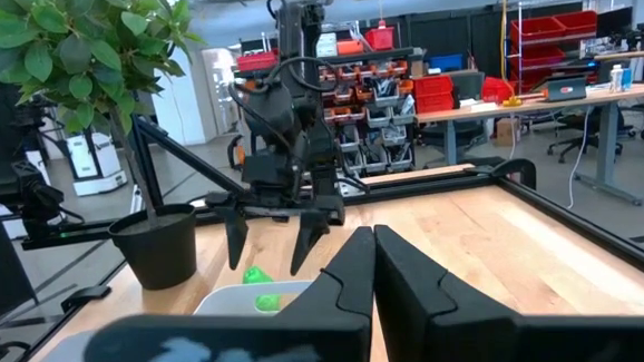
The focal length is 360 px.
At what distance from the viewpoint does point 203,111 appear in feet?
13.339

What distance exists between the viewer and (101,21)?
37.3 cm

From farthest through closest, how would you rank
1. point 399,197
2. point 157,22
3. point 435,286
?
point 399,197 > point 157,22 > point 435,286

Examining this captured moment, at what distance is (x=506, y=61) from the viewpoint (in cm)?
307.7

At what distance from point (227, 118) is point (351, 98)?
2625 millimetres

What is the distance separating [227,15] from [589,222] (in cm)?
416.7

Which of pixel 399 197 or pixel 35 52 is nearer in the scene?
pixel 35 52

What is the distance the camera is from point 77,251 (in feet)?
8.019

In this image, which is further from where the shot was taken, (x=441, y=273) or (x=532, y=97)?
(x=532, y=97)

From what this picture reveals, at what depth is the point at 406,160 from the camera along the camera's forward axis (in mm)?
1940

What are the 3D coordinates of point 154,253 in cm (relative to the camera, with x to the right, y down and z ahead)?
(-21.2, 9.2, 47.0)

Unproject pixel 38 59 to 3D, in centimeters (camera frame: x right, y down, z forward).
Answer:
(-26.4, -11.3, 34.6)

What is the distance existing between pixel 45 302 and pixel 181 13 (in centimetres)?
205.9

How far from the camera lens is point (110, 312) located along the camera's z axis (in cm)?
45.9

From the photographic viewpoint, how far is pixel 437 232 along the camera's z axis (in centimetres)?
52.9

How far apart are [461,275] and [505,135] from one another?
2796 millimetres

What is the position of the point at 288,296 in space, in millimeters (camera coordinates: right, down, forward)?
(-33, 113, 356)

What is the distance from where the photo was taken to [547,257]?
16.69 inches

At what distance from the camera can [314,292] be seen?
0.216 ft

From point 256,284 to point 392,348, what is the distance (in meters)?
0.284

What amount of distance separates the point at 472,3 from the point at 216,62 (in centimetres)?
274.6

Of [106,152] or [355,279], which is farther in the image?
[106,152]

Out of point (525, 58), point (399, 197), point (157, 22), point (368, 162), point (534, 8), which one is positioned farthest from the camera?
point (534, 8)
